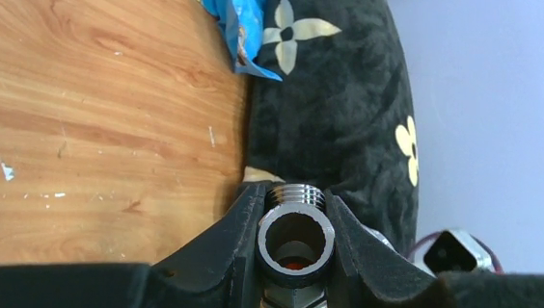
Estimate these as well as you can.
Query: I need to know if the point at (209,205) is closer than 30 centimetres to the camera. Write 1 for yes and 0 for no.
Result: 0
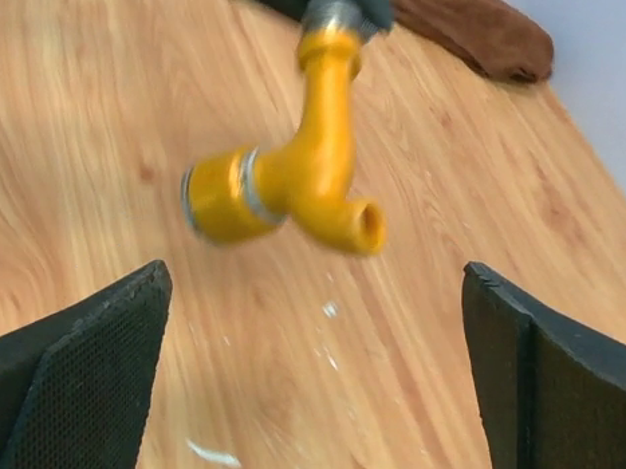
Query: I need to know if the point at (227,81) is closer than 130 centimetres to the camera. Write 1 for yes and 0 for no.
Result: 1
